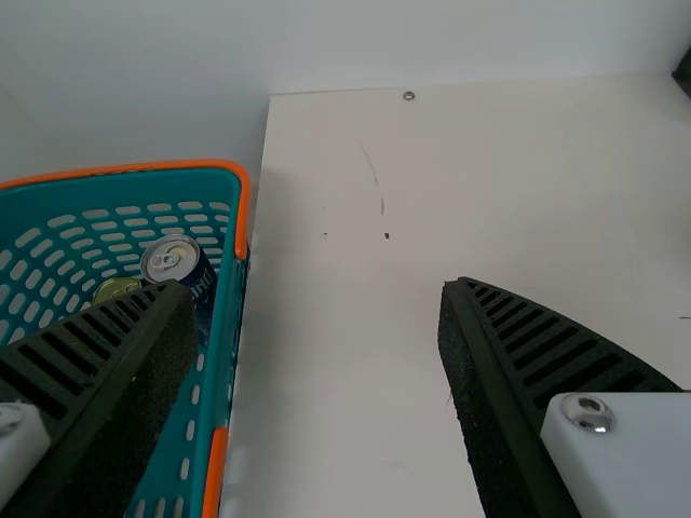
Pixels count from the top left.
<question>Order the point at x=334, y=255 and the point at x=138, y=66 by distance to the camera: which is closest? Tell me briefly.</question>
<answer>The point at x=334, y=255.</answer>
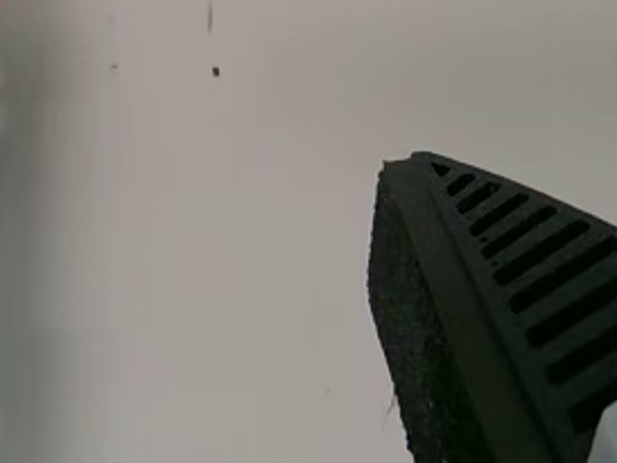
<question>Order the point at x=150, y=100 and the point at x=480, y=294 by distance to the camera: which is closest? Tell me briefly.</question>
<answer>The point at x=480, y=294.</answer>
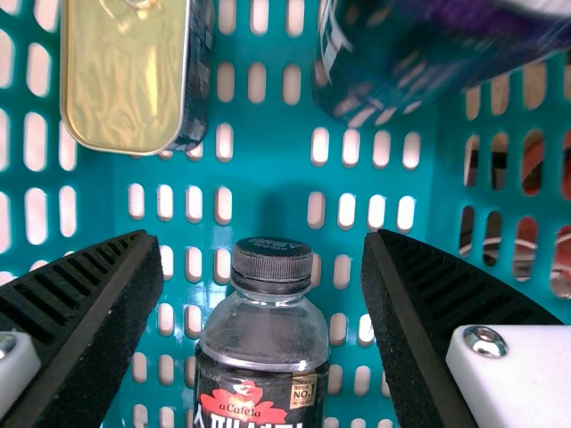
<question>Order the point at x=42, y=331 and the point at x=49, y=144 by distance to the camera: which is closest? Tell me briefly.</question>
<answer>The point at x=42, y=331.</answer>
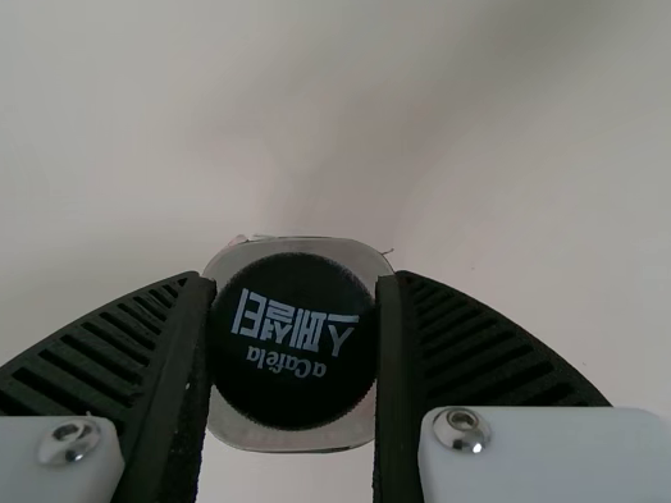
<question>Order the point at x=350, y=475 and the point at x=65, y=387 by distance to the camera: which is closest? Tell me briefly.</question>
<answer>The point at x=65, y=387.</answer>
